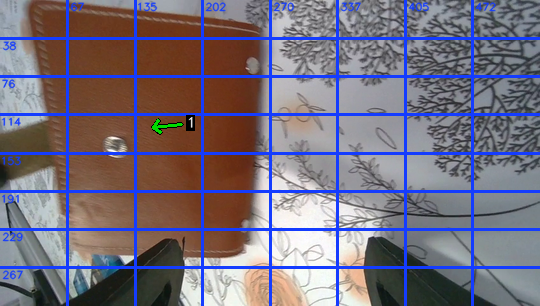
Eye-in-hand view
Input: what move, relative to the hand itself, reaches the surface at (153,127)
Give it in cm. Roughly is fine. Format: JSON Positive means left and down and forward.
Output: {"left_cm": 5, "down_cm": -3, "forward_cm": 3}
